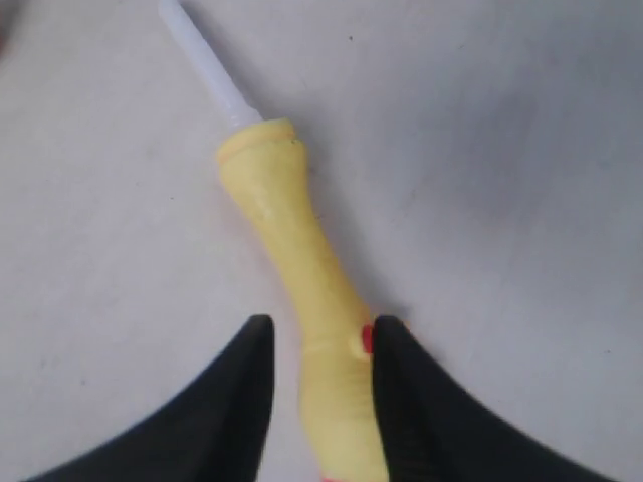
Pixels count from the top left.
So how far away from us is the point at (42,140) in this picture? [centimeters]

24.6 cm

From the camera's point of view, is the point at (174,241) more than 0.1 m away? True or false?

true

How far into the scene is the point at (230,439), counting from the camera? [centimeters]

7.1 cm

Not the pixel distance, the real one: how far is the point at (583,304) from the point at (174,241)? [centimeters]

19.5 cm

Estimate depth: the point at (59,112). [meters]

0.251 m

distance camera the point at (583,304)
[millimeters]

235 mm

